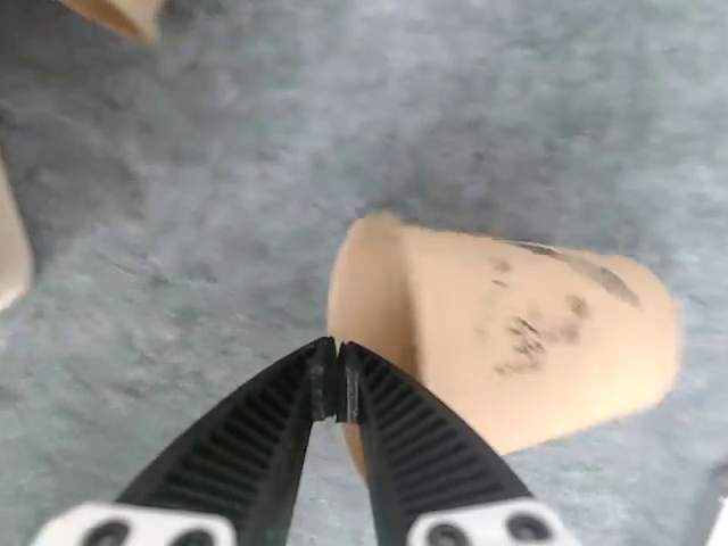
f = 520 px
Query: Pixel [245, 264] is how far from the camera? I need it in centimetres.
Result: ~17.8 centimetres
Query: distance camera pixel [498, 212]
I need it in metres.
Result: ~0.184 metres
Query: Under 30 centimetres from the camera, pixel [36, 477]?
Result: Yes
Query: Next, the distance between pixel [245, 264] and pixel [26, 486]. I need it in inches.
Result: ~4.7 inches
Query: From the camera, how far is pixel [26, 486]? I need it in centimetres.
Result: ~19.2 centimetres
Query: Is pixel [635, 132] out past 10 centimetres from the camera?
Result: Yes
